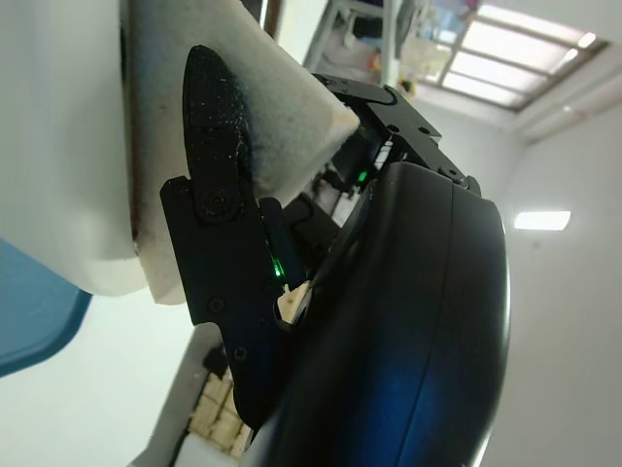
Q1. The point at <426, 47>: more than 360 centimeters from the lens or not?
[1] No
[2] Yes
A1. [1] No

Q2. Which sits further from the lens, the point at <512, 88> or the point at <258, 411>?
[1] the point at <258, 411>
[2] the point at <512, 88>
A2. [2] the point at <512, 88>

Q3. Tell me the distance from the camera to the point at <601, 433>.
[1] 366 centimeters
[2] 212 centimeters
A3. [2] 212 centimeters

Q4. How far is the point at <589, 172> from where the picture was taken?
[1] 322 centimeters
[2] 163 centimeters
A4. [1] 322 centimeters

